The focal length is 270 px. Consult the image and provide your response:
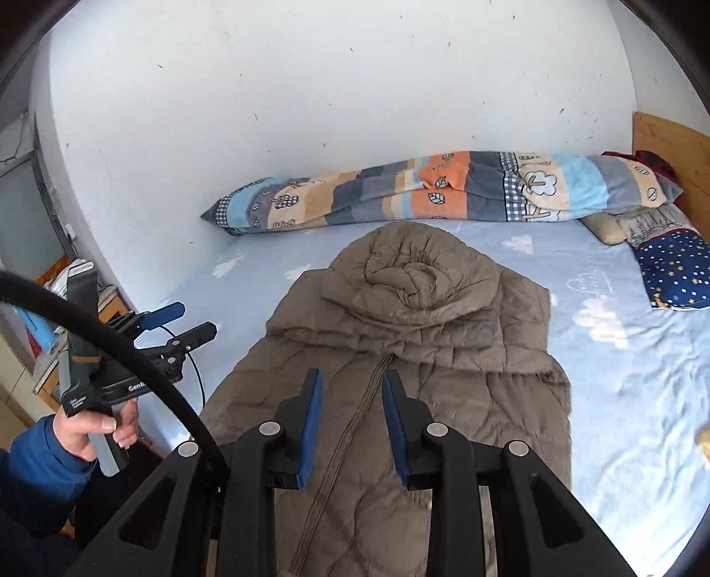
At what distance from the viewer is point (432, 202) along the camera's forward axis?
75.2 centimetres

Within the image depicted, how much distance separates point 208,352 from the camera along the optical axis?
0.563 metres

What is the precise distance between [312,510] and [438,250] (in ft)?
1.329

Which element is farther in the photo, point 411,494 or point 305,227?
point 305,227

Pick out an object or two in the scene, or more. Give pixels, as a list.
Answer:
- coat (400, 337)

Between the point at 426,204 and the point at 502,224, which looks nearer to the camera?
the point at 502,224

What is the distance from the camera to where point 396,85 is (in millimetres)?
889

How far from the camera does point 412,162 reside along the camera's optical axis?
1.024 metres

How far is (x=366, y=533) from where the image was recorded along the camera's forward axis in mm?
201

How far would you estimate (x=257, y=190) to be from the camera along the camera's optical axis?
1.050 metres

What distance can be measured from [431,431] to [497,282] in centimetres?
32.0

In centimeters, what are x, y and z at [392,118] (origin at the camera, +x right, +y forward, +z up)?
(18.9, 100.8, 83.0)

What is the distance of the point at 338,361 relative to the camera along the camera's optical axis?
1.285 ft

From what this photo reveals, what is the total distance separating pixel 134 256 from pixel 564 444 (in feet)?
4.033

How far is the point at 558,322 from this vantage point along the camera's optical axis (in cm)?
37.3

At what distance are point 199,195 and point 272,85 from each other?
2.325ft

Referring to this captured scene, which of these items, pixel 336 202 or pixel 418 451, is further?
pixel 336 202

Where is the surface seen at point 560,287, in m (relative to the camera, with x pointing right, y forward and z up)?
(0.422, 0.432, 0.035)
